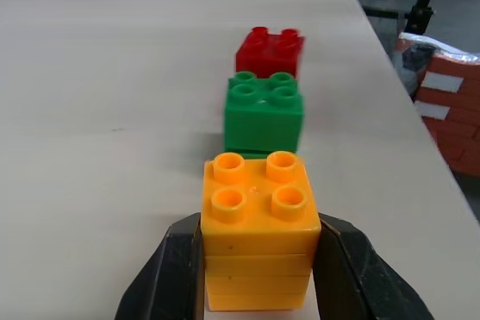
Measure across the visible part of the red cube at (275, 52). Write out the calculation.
Real span ~ 3.1 cm
Edges: (237, 51), (300, 54)
Span in the image = sqrt((300 - 237)**2 + (54 - 51)**2) = 63 px
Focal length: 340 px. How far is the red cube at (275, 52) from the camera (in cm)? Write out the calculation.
Depth = focal length * real span / span in the image = 340 * 3.1 / 63 = 16.7 cm
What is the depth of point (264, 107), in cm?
12.8
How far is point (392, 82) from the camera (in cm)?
22.0
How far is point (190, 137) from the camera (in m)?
0.175
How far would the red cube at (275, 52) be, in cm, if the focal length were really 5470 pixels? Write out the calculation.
Depth = focal length * real span / span in the image = 5470 * 3.1 / 63 = 269.2 cm
